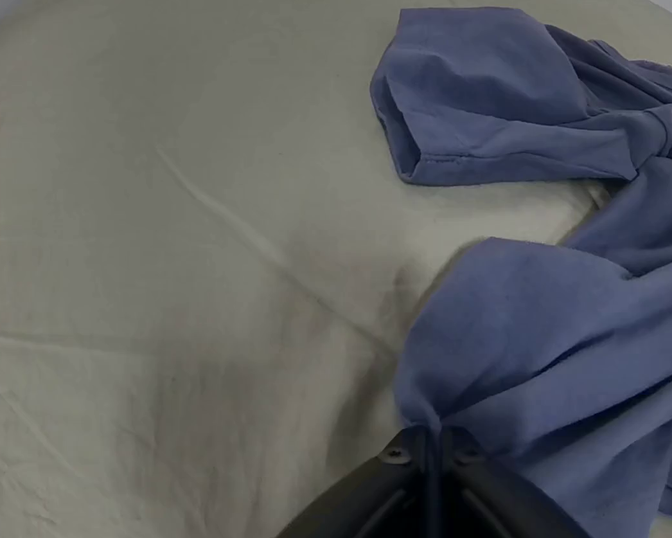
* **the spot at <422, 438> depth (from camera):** 3.7in
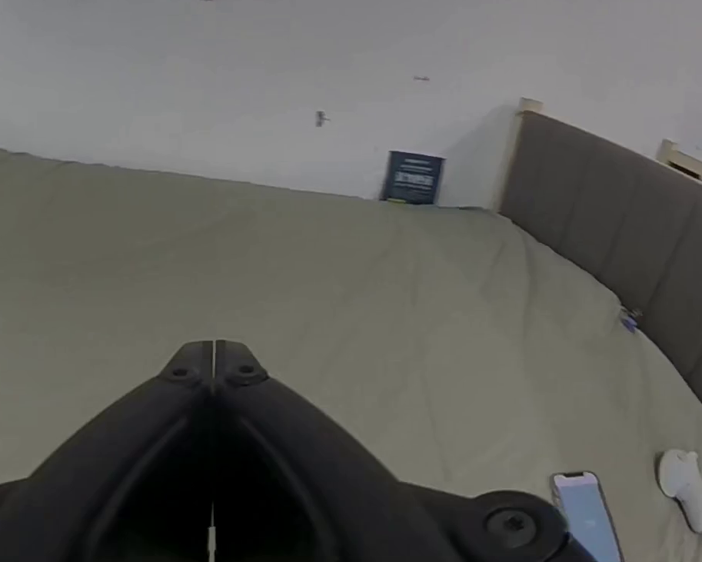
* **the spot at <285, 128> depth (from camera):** 44.3in
